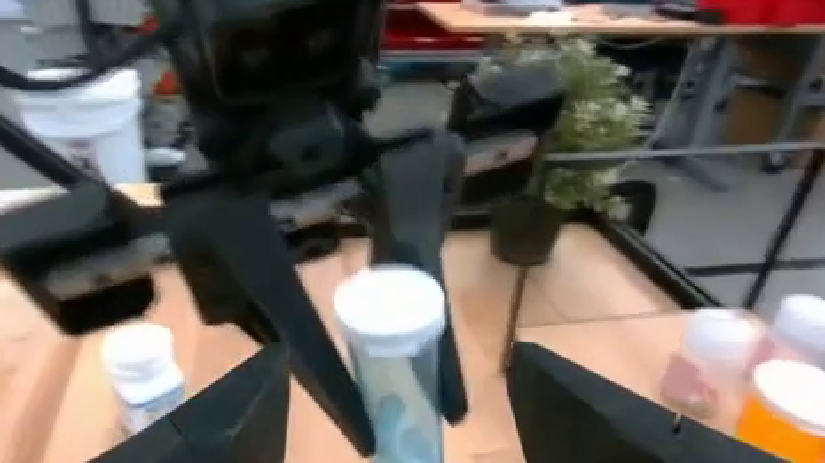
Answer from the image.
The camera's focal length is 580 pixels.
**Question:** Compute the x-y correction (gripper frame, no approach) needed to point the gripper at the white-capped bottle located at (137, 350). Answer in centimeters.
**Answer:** 13.5 centimeters left / 11.3 centimeters down.

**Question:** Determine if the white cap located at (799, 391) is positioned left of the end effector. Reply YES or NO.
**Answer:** NO.

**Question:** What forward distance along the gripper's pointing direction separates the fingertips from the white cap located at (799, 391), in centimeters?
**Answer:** 14.6 centimeters.

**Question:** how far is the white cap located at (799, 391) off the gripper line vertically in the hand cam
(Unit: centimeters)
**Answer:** 10.1 centimeters down.

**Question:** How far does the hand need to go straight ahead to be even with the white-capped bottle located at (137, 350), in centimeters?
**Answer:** 21.0 centimeters.

